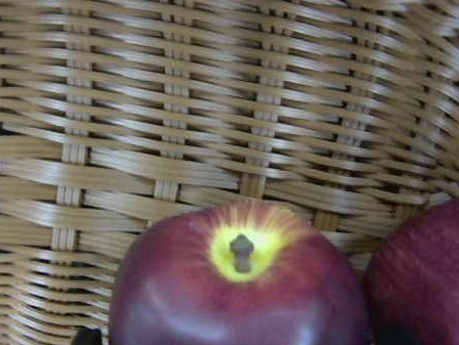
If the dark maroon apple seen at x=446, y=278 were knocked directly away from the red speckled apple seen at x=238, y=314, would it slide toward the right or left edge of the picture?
right
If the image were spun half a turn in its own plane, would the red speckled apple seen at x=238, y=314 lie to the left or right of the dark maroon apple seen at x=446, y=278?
right
